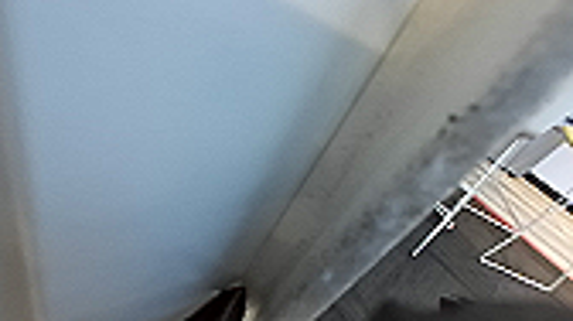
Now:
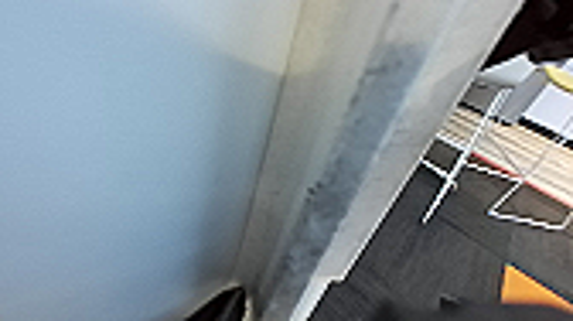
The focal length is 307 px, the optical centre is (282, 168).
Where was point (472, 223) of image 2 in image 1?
[462, 266]
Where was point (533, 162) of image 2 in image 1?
[533, 218]
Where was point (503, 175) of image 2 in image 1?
[501, 226]
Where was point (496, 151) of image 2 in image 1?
[498, 200]
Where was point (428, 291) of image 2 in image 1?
out of view
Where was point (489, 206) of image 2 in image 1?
[481, 253]
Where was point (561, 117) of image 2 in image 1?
[568, 180]
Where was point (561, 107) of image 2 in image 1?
[570, 171]
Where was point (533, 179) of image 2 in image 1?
[530, 235]
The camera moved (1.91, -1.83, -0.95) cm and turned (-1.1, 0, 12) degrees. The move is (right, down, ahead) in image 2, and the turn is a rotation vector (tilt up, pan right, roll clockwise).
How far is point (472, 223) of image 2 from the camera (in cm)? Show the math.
Same point in image 1: (462, 266)
Lens distortion: small
With the camera's turn undone = (462, 266) rotated by (1.1, 0, -12) degrees = (477, 220)
Parallax in x = 477 - 472 = 5 px, too small to triangulate
Depth: about 174.3 cm
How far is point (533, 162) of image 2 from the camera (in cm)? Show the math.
Same point in image 1: (533, 218)
Lens distortion: small
With the camera's turn undone = (533, 218) rotated by (1.1, 0, -12) degrees = (537, 159)
Parallax in x = 537 - 533 = 4 px, too small to triangulate
Depth: about 247.9 cm
